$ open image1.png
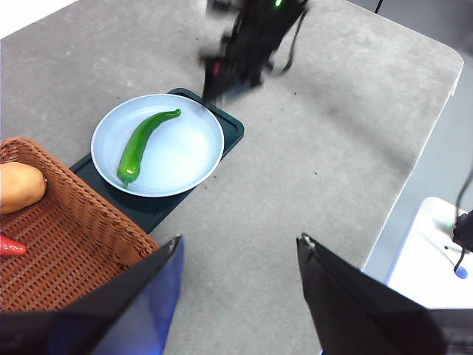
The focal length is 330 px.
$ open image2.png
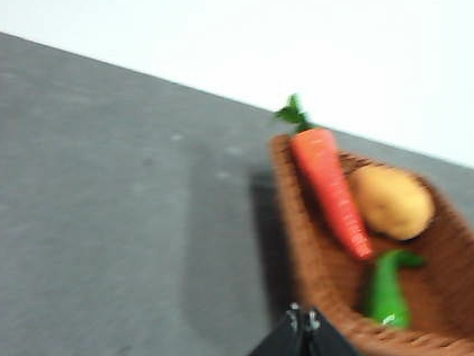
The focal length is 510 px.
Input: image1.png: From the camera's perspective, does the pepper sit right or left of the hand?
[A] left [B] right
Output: [A] left
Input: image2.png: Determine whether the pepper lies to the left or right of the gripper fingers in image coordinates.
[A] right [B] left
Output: [A] right
